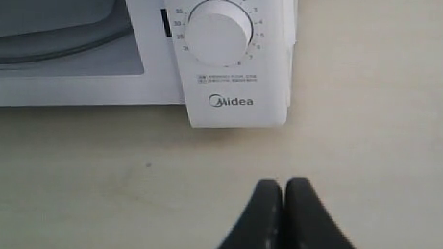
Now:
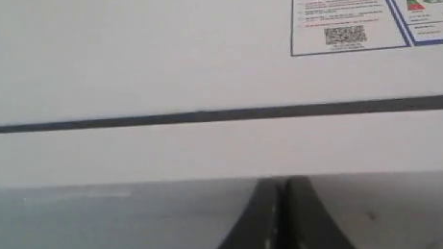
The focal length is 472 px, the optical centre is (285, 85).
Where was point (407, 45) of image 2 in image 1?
out of view
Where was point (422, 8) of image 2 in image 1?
out of view
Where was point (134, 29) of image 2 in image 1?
out of view
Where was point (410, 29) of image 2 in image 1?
out of view
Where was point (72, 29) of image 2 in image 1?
out of view
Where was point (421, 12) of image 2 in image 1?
out of view
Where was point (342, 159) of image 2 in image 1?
out of view
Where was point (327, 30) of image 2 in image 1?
out of view
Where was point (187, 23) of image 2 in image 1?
out of view
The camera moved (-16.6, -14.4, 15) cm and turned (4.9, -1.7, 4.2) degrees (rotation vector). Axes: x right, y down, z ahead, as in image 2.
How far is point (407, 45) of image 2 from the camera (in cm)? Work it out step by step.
In image 1: out of view, so can't triangulate
Depth by eye ≈ 18.3 cm
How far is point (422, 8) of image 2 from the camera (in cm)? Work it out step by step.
In image 1: out of view, so can't triangulate
Depth by eye ≈ 21.1 cm
